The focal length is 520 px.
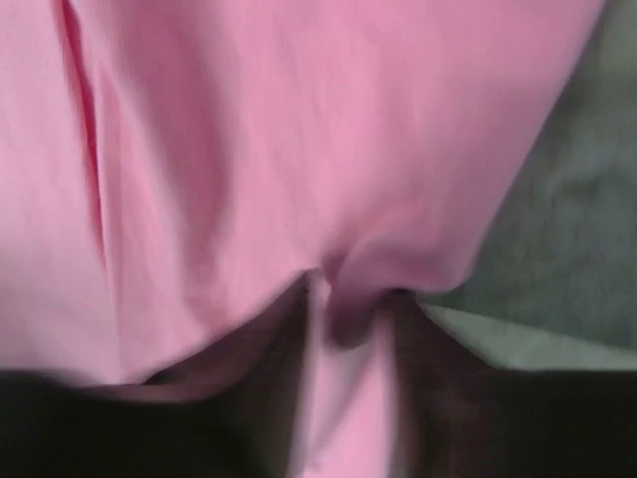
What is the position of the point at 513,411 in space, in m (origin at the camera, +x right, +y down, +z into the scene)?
(0.012, 0.011, 0.032)

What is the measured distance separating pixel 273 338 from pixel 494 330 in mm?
75

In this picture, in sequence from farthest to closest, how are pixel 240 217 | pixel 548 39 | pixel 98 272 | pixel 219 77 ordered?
pixel 98 272
pixel 240 217
pixel 219 77
pixel 548 39

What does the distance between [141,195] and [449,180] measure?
0.104 m

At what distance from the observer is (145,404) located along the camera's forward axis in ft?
0.142

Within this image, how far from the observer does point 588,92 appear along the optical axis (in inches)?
3.89

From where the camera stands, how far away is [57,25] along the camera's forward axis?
157mm

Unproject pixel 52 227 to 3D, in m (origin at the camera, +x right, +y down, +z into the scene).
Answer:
(-0.101, -0.005, 0.208)

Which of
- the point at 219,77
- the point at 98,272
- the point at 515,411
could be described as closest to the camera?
the point at 515,411

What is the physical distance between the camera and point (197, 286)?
0.187 meters

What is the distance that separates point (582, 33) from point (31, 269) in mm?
226

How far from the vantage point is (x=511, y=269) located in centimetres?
13.0

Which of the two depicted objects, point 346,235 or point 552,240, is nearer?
point 552,240

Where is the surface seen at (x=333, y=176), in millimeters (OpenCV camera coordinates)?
(4, -17, 138)

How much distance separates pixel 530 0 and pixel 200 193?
4.24 inches

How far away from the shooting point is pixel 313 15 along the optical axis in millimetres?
120

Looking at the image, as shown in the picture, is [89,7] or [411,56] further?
[89,7]

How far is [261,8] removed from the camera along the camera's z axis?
12.5cm

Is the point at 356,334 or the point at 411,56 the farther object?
the point at 356,334

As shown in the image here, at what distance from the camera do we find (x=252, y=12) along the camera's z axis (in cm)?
12.7

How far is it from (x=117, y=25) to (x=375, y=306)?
0.104m

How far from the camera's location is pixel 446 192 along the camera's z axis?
0.126 m
